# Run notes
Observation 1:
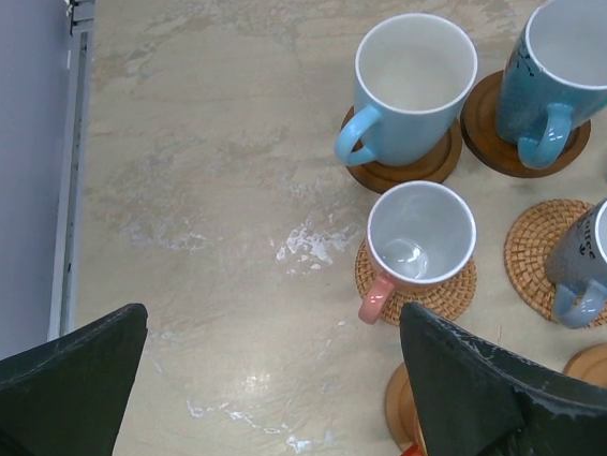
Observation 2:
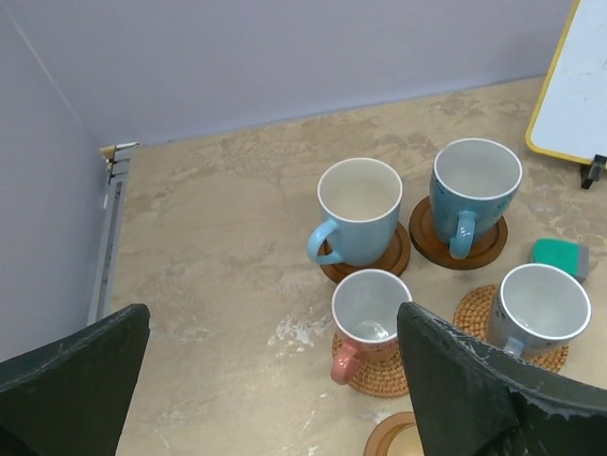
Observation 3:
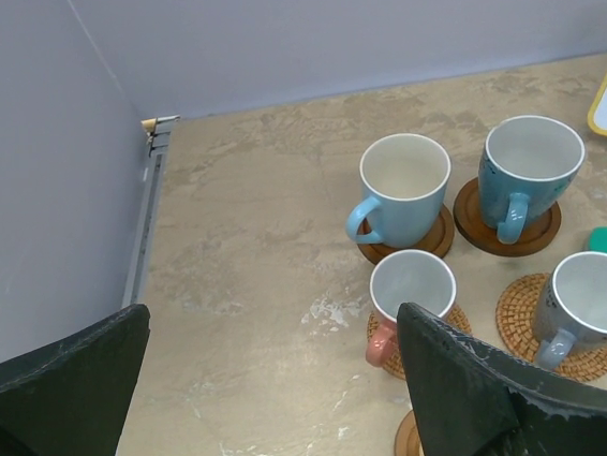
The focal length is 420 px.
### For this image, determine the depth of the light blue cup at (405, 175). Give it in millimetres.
It's about 441 mm away.

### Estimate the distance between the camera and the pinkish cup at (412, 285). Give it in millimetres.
I'd say 390 mm.

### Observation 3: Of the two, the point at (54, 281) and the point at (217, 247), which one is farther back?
The point at (217, 247), by depth.

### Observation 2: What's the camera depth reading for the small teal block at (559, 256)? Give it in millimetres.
Estimated at 444 mm.

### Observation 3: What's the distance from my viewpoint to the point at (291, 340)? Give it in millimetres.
It's 427 mm away.

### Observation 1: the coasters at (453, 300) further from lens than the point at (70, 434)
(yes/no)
yes

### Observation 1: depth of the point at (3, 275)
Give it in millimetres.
Close to 359 mm.

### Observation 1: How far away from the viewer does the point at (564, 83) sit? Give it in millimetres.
The camera is 276 mm from the point at (564, 83).

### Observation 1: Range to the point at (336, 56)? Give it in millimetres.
The depth is 433 mm.

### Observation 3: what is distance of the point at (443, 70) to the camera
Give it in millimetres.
It's 634 mm away.

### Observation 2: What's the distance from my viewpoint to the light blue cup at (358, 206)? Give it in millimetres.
Roughly 471 mm.

